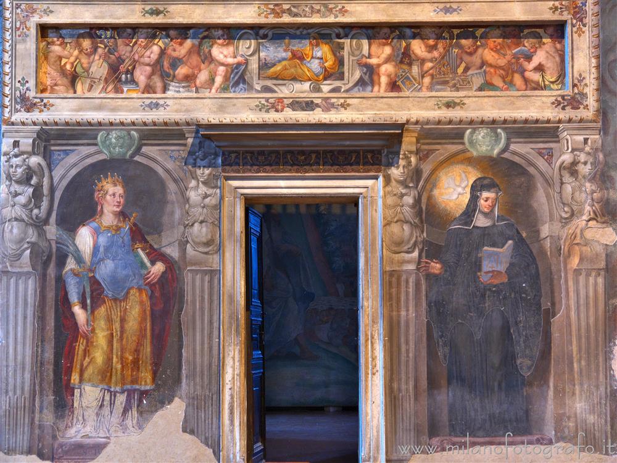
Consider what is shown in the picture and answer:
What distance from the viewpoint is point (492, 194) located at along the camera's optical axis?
25.7 feet

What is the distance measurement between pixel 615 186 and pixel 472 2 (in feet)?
7.69

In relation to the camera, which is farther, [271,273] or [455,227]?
[271,273]

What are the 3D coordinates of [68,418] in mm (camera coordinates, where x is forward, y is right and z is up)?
(7609, -2354, -1839)

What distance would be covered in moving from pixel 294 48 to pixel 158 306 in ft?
9.70

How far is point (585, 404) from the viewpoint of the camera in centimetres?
755

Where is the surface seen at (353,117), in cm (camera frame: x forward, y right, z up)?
(777, 45, 114)

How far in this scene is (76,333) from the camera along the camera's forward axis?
7695 millimetres

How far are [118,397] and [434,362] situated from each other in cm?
313

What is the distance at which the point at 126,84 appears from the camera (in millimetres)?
7918

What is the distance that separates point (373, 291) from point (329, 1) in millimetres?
2974

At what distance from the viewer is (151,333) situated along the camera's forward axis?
7699 millimetres

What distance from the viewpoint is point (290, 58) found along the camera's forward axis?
7938 millimetres

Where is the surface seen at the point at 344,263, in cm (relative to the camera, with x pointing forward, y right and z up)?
(1393, 65, -58)

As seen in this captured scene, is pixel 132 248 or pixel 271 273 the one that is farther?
pixel 271 273

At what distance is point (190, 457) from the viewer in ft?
24.7

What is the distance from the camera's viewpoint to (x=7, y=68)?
7859 mm

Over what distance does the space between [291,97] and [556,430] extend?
4201 millimetres

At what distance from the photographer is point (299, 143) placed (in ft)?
25.3

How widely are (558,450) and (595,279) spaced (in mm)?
1704
